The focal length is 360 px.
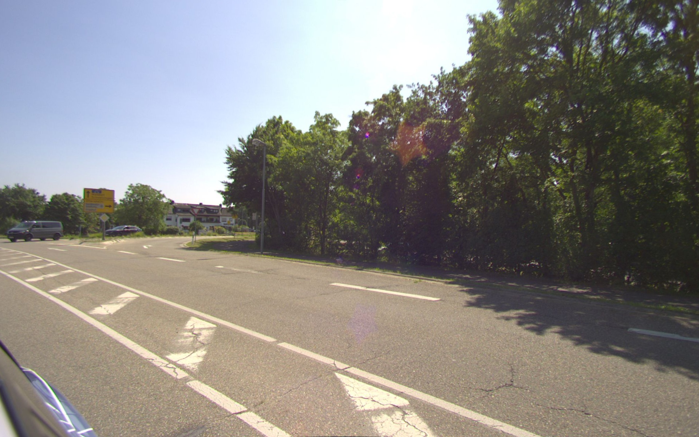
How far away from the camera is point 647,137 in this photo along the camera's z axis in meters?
11.1

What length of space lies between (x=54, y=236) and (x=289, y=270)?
3906cm

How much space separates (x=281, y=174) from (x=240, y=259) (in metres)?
10.8

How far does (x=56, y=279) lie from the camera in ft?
34.0

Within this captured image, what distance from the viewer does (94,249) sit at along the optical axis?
79.1 ft

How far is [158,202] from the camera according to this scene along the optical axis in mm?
77636

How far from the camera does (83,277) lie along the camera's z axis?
1059 cm

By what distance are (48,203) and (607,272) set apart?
3843 inches

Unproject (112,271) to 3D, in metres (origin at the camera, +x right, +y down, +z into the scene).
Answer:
(-7.73, 1.76, 12.12)

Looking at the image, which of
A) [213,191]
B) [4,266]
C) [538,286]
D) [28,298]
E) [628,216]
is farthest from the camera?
[213,191]

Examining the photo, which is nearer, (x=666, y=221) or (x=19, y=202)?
(x=666, y=221)

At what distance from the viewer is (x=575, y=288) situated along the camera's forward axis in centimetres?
996

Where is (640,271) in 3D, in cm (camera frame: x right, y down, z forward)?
(916, 161, 1122)

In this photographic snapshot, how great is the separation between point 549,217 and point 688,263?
373cm

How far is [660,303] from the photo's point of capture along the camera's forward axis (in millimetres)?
7832

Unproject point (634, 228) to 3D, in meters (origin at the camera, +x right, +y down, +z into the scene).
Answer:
(8.77, 0.34, 10.96)

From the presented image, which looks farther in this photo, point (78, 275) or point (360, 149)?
point (360, 149)

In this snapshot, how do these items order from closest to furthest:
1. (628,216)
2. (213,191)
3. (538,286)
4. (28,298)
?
(28,298) → (538,286) → (628,216) → (213,191)

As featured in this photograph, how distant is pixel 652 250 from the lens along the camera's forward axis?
11.0 meters

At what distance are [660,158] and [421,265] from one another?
9478mm

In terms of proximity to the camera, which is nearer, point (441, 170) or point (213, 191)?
point (441, 170)

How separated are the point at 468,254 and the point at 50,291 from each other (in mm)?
13808

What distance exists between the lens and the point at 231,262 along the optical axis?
14635 mm
